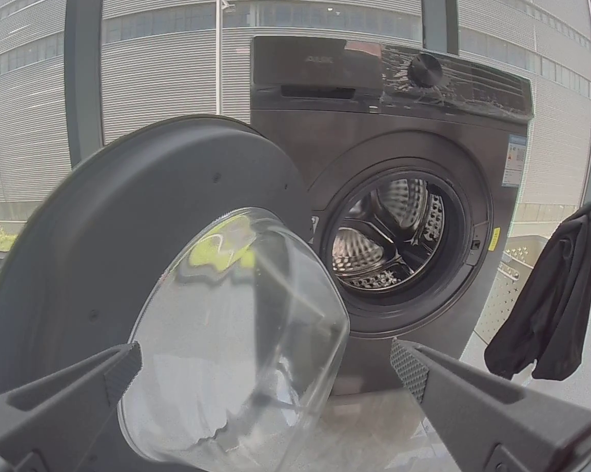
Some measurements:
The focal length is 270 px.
Query: If you measured from the camera, would point (76, 236) or point (394, 302) be closer? Format: JSON
Result: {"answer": "point (76, 236)"}
Query: Which is farther from the spot the photo was taken from, point (76, 217) or point (432, 342)? Format: JSON
Result: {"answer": "point (432, 342)"}
Query: For this image, determine the depth of point (374, 129). In cm, please. Format: JSON
Result: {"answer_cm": 43.1}
